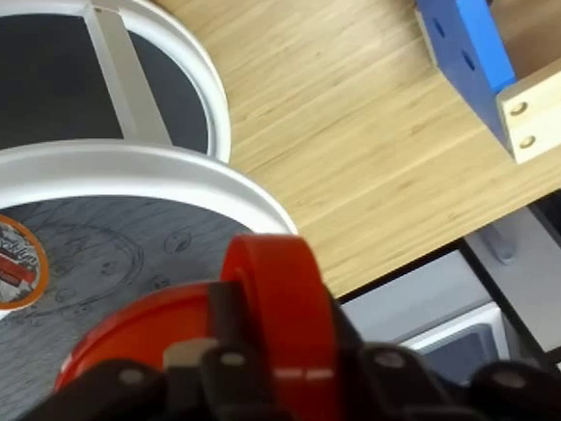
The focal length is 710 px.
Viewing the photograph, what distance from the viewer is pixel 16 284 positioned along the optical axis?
0.974 ft

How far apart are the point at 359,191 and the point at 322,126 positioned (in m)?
0.106

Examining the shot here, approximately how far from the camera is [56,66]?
429 millimetres

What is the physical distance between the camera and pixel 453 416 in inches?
4.27

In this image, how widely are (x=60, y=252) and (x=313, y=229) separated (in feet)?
1.281

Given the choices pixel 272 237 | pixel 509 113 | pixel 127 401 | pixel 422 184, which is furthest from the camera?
pixel 422 184

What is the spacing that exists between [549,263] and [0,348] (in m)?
0.719

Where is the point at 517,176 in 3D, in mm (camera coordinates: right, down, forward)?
(228, -33, 759)

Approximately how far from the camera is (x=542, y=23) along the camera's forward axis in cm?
56.1

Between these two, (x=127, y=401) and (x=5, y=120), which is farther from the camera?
(x=5, y=120)

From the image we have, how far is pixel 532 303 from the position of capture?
0.913 m

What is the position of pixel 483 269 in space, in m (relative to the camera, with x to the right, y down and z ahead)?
(0.253, 0.077, 0.968)

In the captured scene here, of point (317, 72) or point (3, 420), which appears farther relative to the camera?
point (317, 72)

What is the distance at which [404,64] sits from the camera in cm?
58.8

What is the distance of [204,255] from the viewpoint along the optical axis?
38.5cm

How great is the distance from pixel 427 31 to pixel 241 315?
45.1cm

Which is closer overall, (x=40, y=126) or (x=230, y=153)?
(x=40, y=126)

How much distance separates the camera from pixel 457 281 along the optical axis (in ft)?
3.190

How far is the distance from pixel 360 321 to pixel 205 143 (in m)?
0.540

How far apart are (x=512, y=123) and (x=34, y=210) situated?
31.7 cm

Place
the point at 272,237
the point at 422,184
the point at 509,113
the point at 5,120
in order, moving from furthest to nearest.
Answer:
the point at 422,184, the point at 509,113, the point at 5,120, the point at 272,237

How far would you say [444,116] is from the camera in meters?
0.652

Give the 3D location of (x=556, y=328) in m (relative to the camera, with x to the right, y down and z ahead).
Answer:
(0.313, 0.139, 0.891)
